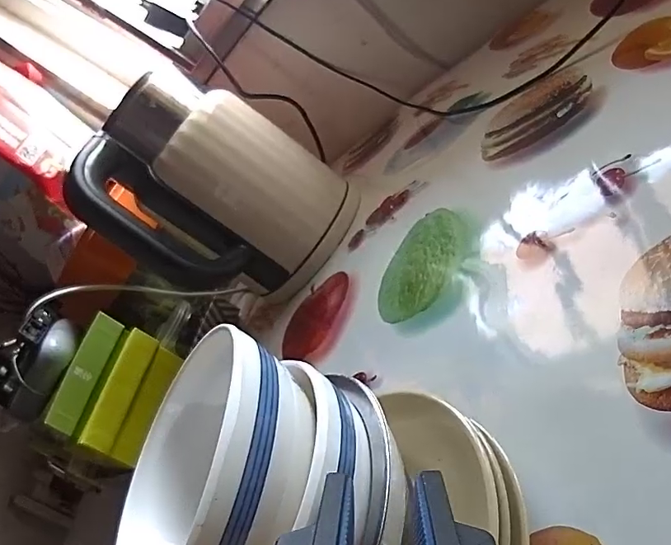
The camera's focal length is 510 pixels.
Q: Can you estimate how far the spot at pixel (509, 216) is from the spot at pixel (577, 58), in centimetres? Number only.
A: 15.9
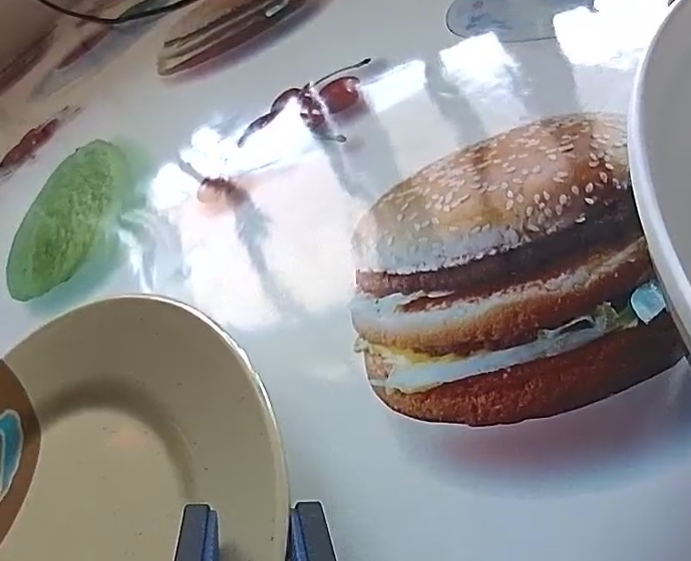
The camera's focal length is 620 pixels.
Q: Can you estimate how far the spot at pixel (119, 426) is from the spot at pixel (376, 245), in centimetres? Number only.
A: 8.6
